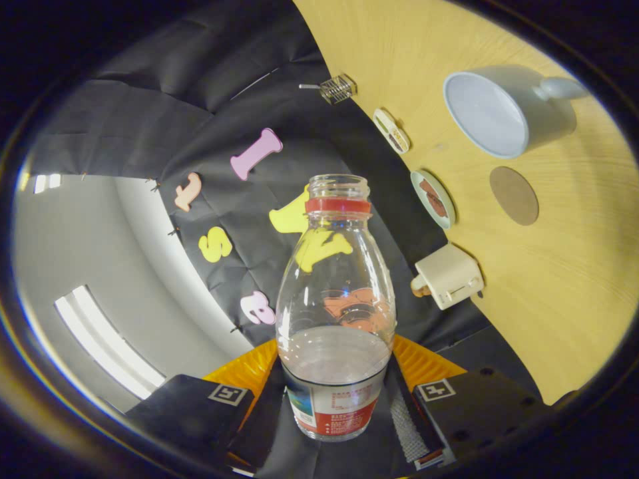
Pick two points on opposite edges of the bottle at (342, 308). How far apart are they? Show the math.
Physical span ≈ 5.5 cm
Opposite edges: (276, 308), (395, 308)
Span in the image = 395 - 276 = 119 px
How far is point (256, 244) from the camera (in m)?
1.053
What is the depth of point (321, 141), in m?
0.782
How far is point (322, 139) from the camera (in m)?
0.779
